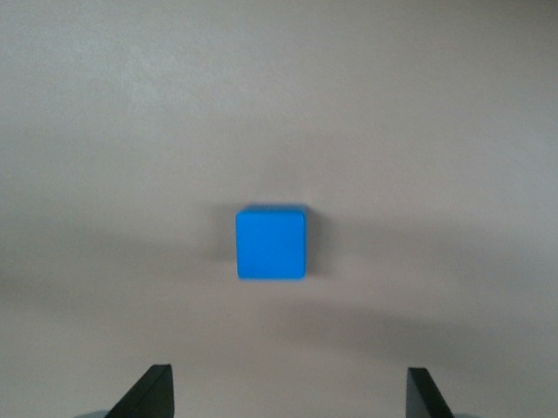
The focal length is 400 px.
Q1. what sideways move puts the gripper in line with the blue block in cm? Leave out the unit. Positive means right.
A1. -2.3

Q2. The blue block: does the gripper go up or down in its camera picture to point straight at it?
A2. up

